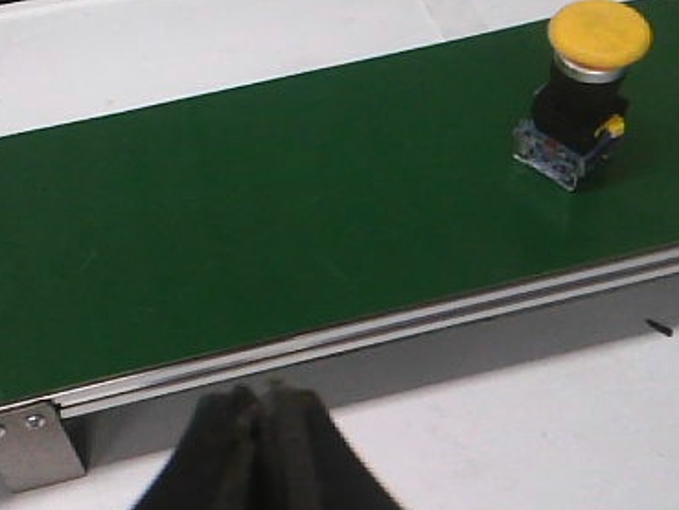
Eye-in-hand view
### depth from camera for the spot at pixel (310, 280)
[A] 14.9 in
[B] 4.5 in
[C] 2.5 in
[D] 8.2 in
A

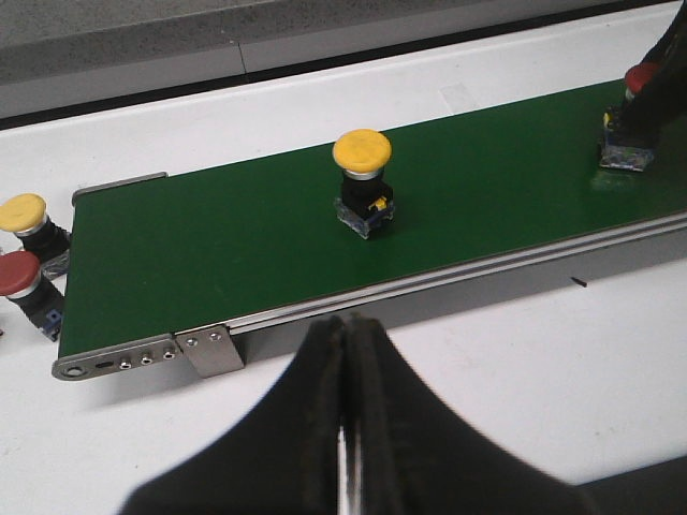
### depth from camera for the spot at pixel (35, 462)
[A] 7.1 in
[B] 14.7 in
B

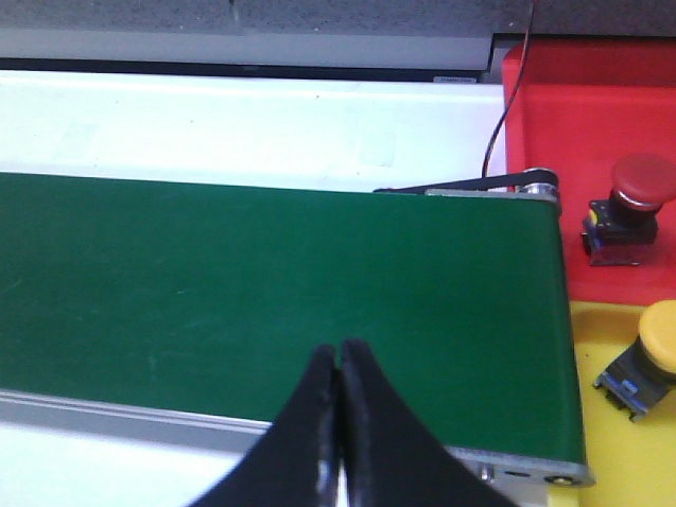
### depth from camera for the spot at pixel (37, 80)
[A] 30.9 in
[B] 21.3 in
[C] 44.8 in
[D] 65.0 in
B

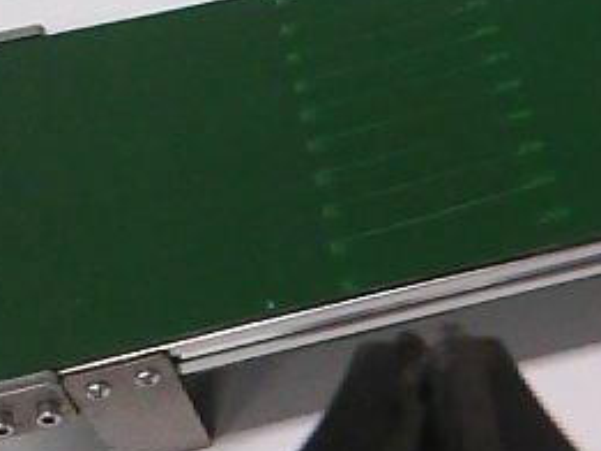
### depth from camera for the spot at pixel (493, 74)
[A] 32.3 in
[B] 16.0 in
B

